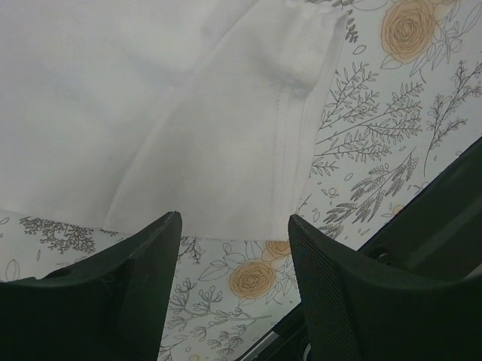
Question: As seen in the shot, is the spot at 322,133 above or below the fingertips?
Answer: above

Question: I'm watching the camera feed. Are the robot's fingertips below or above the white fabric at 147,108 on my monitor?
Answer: below

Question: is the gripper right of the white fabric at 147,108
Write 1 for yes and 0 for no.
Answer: 1

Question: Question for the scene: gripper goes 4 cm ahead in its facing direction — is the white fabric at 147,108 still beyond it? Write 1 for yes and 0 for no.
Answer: 1

